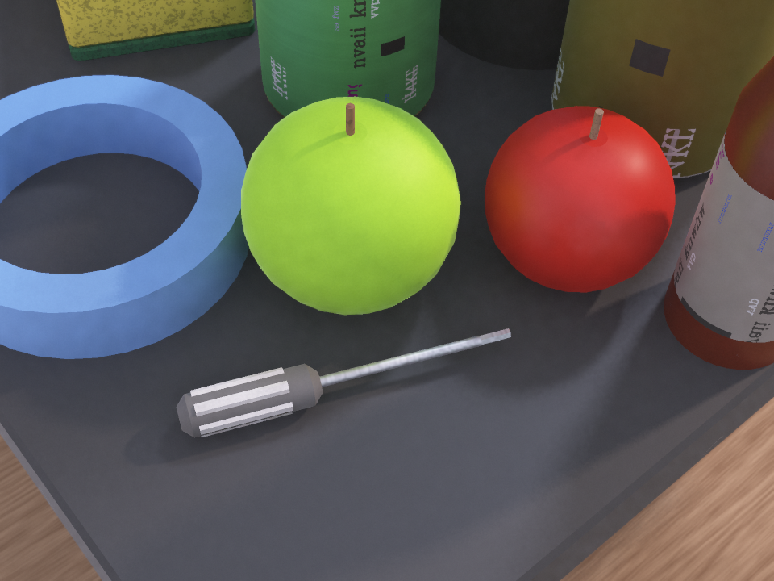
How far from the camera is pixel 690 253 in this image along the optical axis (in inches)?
12.76

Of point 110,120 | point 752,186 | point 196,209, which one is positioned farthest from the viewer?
point 110,120

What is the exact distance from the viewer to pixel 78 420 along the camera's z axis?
322 millimetres

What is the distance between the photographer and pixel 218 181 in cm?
35.1

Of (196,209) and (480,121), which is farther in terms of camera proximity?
(480,121)

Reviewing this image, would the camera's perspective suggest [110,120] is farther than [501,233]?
Yes

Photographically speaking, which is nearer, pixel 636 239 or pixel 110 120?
pixel 636 239

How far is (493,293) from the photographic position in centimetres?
35.6

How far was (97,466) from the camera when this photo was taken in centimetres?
31.3

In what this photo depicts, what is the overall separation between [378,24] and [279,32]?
3.6cm

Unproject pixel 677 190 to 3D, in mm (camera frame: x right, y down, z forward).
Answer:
(104, -36, 386)

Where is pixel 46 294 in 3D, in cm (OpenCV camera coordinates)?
(-10.2, 0.1, 32.1)

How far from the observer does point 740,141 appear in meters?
0.283

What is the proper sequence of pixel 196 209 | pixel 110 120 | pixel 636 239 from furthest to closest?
1. pixel 110 120
2. pixel 196 209
3. pixel 636 239

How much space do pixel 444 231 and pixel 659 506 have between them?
0.727m

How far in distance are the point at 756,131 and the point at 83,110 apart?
224 mm

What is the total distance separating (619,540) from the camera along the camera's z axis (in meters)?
0.954

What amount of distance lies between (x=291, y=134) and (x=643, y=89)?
0.395 ft

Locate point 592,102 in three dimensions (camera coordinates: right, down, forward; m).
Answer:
(0.071, -0.065, 0.371)

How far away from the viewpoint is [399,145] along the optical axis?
0.311 m

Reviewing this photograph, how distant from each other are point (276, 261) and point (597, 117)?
0.338ft

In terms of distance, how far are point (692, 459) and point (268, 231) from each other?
0.151m

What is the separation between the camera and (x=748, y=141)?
28.0 cm
